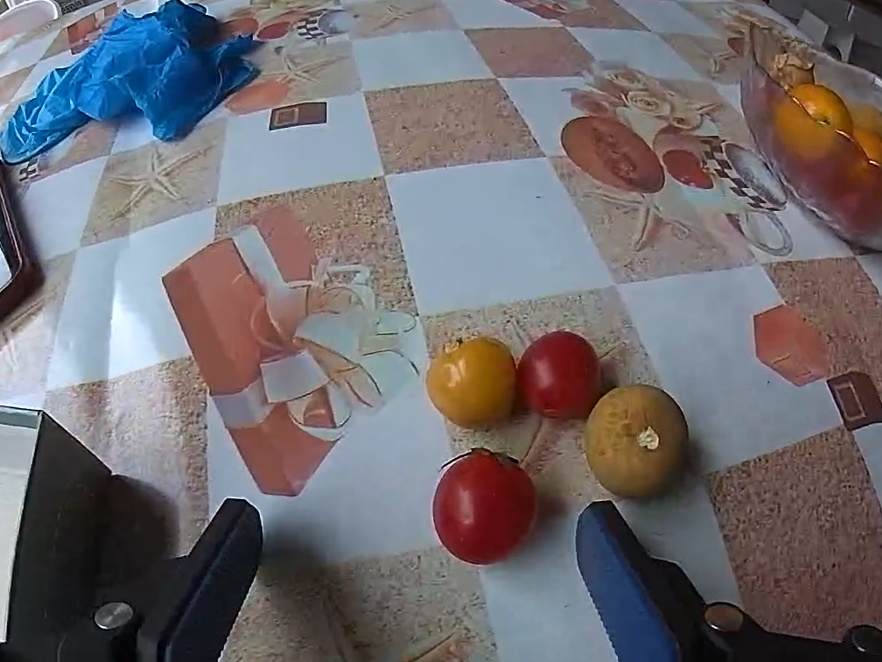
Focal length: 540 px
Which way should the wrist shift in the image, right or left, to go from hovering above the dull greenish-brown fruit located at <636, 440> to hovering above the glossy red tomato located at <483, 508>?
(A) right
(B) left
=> (B)
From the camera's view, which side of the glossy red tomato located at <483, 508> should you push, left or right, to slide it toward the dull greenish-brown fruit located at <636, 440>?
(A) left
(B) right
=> (A)
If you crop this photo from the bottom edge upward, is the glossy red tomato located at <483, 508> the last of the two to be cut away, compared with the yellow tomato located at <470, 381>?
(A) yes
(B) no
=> (B)
